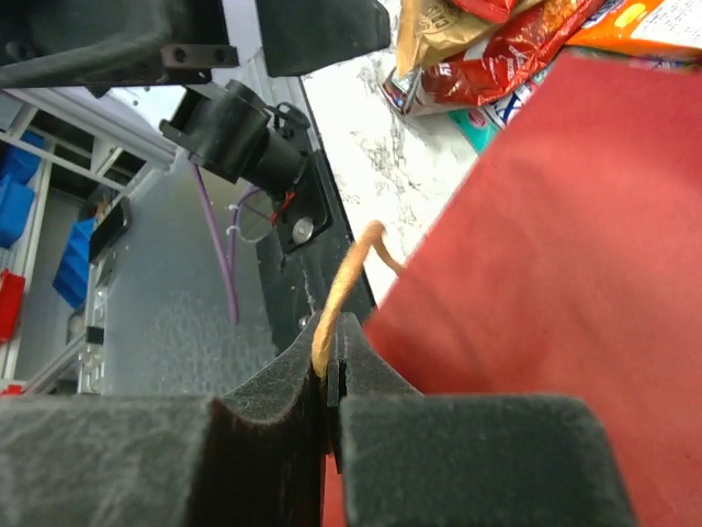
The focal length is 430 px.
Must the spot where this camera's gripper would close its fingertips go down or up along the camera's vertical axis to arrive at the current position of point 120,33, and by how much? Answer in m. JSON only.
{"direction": "up", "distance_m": 0.077}

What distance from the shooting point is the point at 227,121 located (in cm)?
39.7

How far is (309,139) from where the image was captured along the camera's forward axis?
1.678ft

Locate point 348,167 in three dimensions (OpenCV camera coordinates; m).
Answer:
(-0.005, -0.104, 0.458)

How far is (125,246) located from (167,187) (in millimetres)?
141

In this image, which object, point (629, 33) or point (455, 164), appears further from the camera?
point (455, 164)

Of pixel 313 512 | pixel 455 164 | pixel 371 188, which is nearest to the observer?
pixel 313 512

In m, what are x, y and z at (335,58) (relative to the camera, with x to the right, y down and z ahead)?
(-0.007, -0.083, 0.172)

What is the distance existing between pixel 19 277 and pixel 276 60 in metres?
2.29

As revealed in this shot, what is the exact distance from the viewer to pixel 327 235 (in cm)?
44.3

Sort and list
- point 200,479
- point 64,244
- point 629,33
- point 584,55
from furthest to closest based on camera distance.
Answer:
point 64,244 > point 584,55 > point 629,33 > point 200,479

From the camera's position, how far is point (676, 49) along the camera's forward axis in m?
0.24

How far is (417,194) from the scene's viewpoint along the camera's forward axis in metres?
0.39

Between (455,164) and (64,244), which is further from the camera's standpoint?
(64,244)

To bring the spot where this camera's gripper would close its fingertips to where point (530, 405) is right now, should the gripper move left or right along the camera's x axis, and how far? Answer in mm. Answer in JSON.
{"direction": "right", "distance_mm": 21}

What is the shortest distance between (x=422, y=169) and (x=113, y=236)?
0.66 m

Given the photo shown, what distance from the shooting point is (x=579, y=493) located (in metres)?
0.03

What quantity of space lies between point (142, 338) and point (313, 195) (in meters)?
0.36

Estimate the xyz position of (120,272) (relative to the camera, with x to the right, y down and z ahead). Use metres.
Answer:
(-0.411, 0.013, 0.757)

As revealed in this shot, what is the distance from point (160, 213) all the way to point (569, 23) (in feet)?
2.12

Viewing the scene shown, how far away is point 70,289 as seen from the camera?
235.3 cm

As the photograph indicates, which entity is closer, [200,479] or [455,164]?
[200,479]

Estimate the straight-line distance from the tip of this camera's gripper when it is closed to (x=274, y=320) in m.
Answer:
0.32

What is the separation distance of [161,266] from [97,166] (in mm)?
2057

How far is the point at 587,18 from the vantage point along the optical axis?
0.933ft

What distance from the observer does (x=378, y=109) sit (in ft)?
1.50

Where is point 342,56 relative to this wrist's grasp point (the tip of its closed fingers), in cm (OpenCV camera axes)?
(0.3, -10.0, 2.0)
